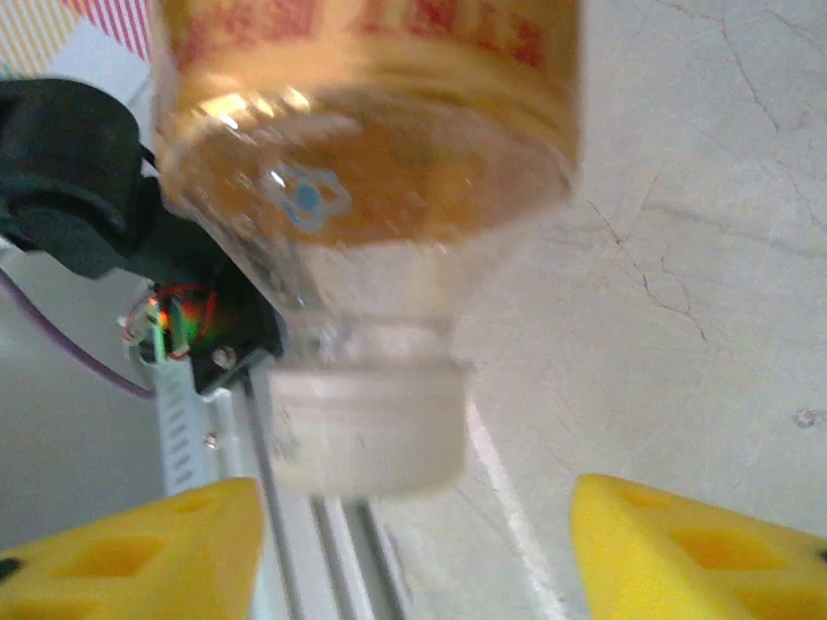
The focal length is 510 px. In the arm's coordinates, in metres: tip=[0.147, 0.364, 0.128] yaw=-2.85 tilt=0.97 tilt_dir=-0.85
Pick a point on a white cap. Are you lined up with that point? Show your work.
White cap: pixel (368, 426)
Where the gripper would land if it went straight down: (415, 503)
Offset right in the image ≈ 0.012 m, ignoring height (the point only appears left of the landing spot because of the viewpoint)
Offset up in the image ≈ 0.008 m
Image right, in the arm's axes = (cos(yaw), sin(yaw)) = (cos(-2.85), sin(-2.85)) = (-0.958, -0.287)
Image up, in the arm's axes = (-sin(yaw), cos(yaw)) = (0.287, -0.958)
Move = offset right × image right + offset up × image up = 0.012 × (-0.958, -0.287) + 0.008 × (0.287, -0.958) = (-0.009, -0.011) m
Goal = tip + move = (0.147, 0.364) + (-0.009, -0.011) = (0.138, 0.353) m
Distance to move = √((-0.009)² + (-0.011)²) = 0.014 m
Lined up (within 0.02 m)? 0.014 < 0.02, so yes
